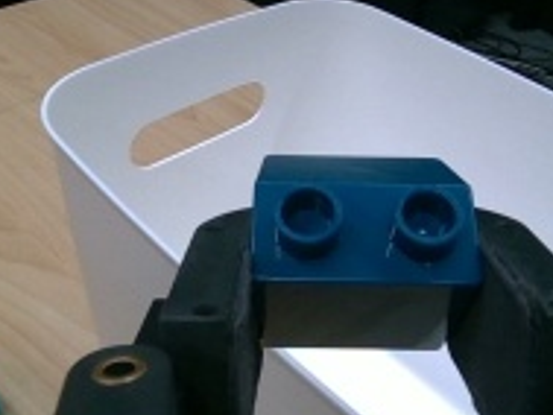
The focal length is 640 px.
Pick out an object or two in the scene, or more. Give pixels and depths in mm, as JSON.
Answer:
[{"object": "blue brick", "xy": [364, 226], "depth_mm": 90}]

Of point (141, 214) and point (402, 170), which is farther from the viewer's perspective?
point (141, 214)

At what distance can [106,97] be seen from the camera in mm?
265

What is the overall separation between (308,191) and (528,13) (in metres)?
2.350

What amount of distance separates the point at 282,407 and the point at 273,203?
10.2cm

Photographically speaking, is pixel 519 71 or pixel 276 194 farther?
pixel 519 71

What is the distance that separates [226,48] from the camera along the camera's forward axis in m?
0.299

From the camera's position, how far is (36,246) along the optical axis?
38.2cm

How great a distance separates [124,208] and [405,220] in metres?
0.124

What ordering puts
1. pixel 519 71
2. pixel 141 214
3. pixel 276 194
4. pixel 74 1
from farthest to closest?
1. pixel 519 71
2. pixel 74 1
3. pixel 141 214
4. pixel 276 194

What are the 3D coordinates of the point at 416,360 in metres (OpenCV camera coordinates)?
(0.076, 0.083, 0.339)

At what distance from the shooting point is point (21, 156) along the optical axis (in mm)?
442

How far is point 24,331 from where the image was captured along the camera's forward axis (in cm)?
33.7

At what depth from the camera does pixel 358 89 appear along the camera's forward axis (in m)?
0.340

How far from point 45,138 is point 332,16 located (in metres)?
0.240

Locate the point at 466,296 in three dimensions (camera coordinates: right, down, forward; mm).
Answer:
(27, 13, 88)

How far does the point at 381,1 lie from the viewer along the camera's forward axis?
65.19 inches

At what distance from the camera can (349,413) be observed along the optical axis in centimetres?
15.0
